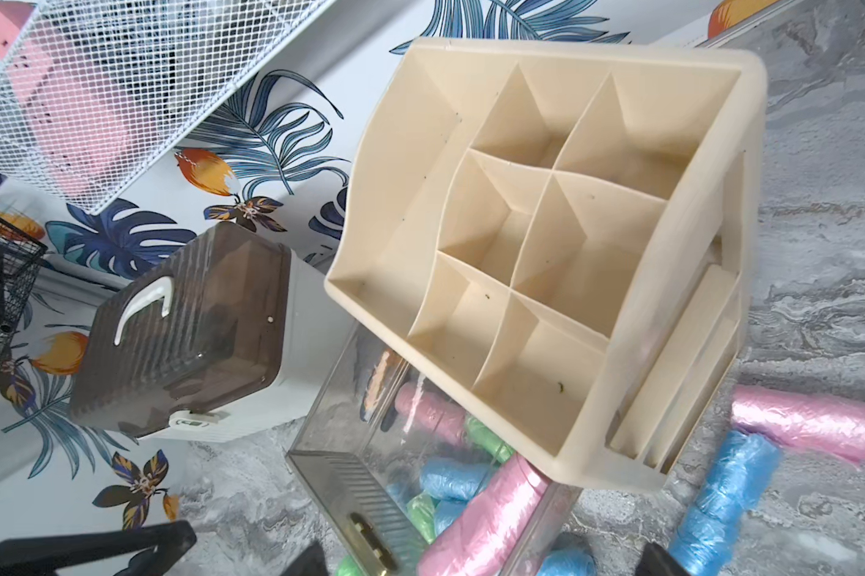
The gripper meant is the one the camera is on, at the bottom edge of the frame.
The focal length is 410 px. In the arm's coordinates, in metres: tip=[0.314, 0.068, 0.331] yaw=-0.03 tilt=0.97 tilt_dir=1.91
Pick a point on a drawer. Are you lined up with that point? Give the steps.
Drawer: at (355, 491)
Where the gripper would land, going straight down: (664, 542)
Offset right in the picture ≈ -0.187 m
Offset up in the picture ≈ 0.031 m
Picture right, in the arm's axes = (cos(yaw), sin(yaw)) = (cos(-0.03), sin(-0.03)) = (1.000, -0.030)
Picture up, in the arm's axes = (-sin(yaw), cos(yaw)) = (0.030, 1.000)
Move = offset right · picture right + offset up · picture up = -0.187 · (1.000, -0.030) + 0.031 · (0.030, 1.000) = (-0.186, 0.037) m
New position = tip + move = (0.314, 0.068) + (-0.186, 0.037) = (0.128, 0.105) m
Length of the move = √((-0.186)² + 0.037²) = 0.190 m
Lined up (within 0.02 m)? 0.190 ≥ 0.02, so no
